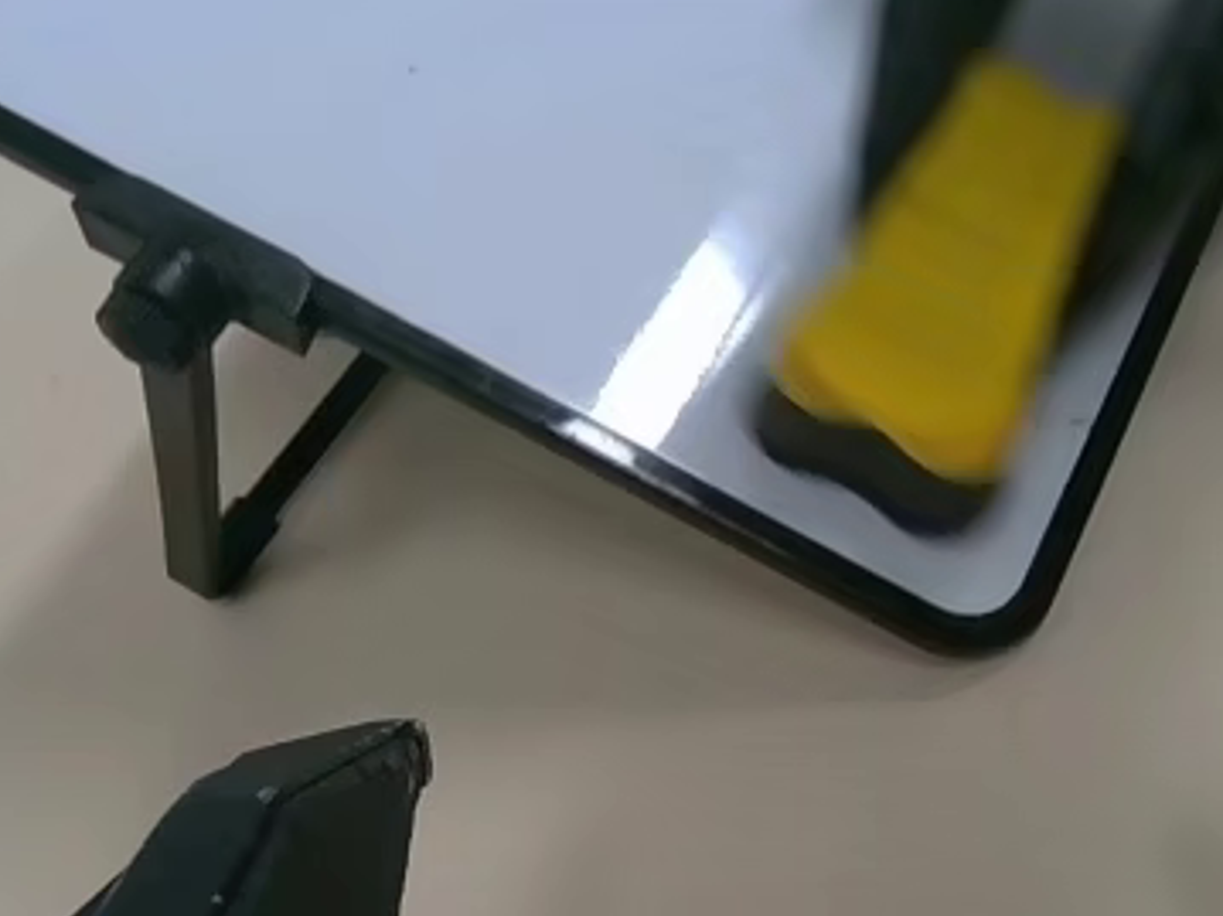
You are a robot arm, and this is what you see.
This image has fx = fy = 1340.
1. How wide does the eraser at (955, 260) measure (cm)?
around 2.9 centimeters
